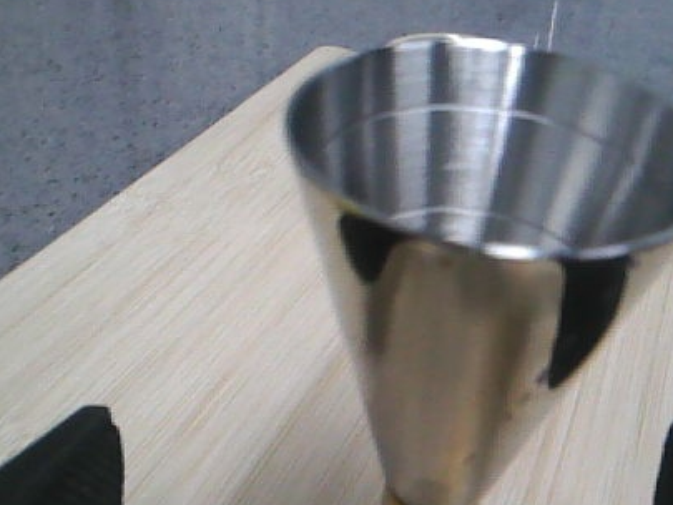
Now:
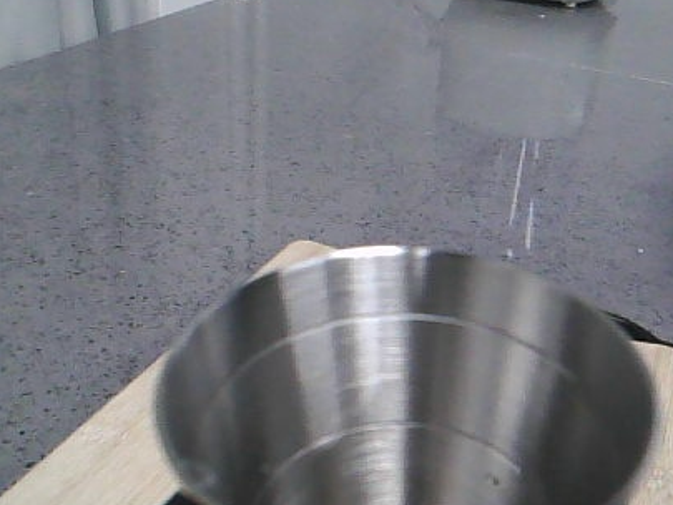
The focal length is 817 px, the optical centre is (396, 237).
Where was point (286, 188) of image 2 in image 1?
[306, 8]
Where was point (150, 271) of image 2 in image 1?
[170, 78]
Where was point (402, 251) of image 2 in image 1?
moved
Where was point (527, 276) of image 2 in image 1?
moved
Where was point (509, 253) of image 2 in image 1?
hidden
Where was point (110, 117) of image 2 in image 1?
out of view
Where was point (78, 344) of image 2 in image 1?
[103, 140]
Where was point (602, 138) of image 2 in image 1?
out of view
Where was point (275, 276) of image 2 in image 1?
moved
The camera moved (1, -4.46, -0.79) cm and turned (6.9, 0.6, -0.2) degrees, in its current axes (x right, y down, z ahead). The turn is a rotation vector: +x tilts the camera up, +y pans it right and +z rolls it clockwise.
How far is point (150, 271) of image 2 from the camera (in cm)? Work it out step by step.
Match in image 1: (170, 78)
Lens distortion: small
With the camera's turn undone = (170, 78) rotated by (-6.9, -0.6, 0.2) degrees = (165, 177)
Disparity in y = 177 − 271 = -94 px
Pixels from centre = 177 − 237 = -60 px
Depth = (focal length × move down − pixels from centre × move ahead) ÷ disparity = (817 × (-4.46) − (-60) × (-0.79)) ÷ (-94) = (-3643.82 − 47.4) ÷ (-94) = -3691.22 ÷ (-94) = 39.3 cm
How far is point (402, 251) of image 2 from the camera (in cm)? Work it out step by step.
Match in image 1: it moved, so can't triangulate
Depth ≈ 12.0 cm
